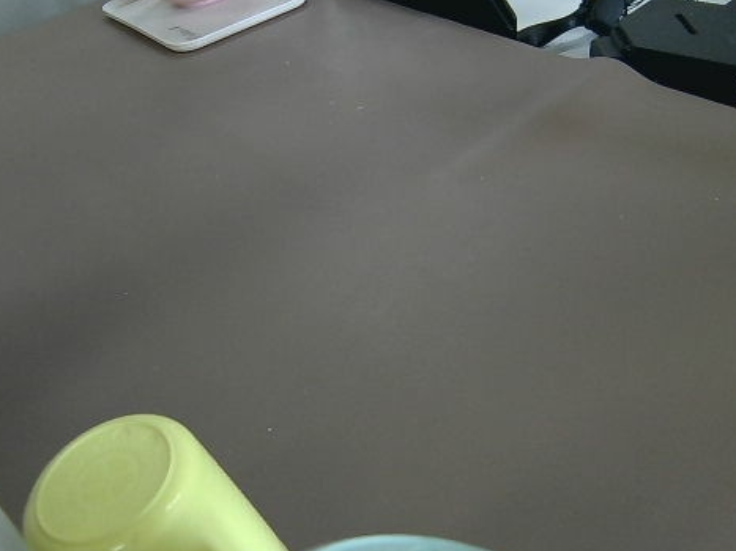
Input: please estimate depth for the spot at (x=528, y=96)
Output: 70.2 centimetres
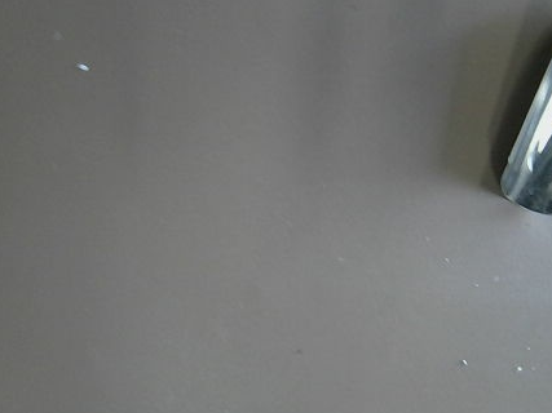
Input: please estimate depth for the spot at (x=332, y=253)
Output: 33.5 centimetres
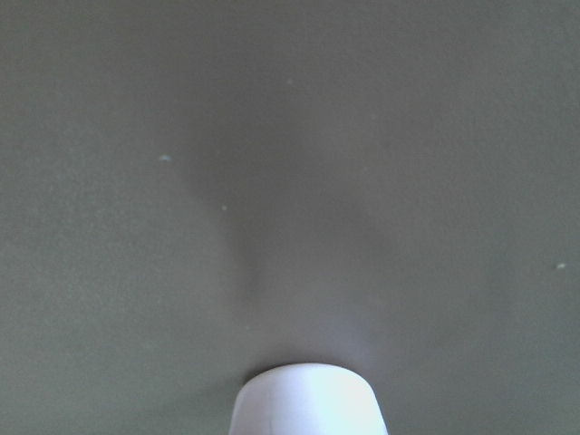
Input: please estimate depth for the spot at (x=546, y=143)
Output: 10.3 centimetres
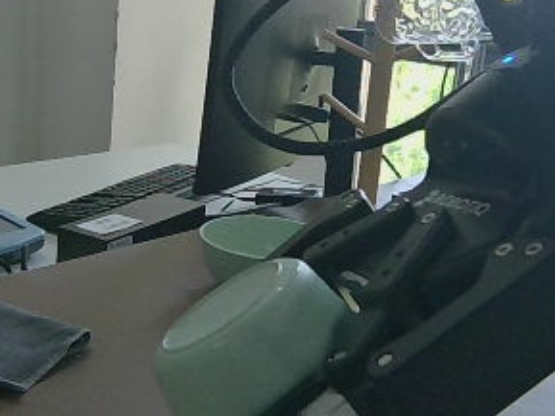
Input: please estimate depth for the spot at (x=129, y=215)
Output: 121.8 centimetres
